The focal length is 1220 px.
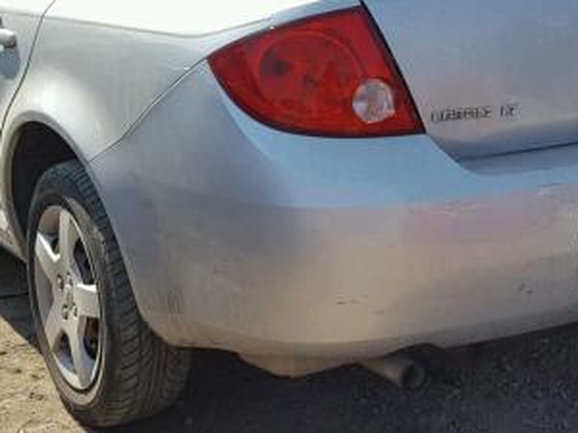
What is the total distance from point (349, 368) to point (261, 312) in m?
1.05

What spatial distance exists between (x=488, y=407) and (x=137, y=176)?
121cm

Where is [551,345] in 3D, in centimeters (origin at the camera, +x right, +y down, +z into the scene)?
(79, 39, 367)

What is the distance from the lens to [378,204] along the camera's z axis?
94.9 inches

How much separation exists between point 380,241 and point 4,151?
139 centimetres

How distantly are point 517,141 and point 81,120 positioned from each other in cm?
104

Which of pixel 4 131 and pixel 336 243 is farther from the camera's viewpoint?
pixel 4 131

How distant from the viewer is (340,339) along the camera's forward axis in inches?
99.3

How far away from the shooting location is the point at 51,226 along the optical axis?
10.8ft

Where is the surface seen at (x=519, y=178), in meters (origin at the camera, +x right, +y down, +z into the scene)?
(0.48, -0.08, 2.52)

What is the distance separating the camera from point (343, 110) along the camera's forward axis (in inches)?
96.8

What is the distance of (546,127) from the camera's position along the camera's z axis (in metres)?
2.61

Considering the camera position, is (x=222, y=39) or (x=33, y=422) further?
(x=33, y=422)

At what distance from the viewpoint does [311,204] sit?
2400mm

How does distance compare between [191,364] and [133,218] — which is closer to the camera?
[133,218]

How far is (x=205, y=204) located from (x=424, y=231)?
1.50 ft

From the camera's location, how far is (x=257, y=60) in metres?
2.47

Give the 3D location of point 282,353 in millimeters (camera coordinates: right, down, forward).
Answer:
(-13, 286, 2603)

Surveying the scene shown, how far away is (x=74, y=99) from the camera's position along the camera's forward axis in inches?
118

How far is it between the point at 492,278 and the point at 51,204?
125 centimetres

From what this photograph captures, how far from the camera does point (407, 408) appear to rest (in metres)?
3.33
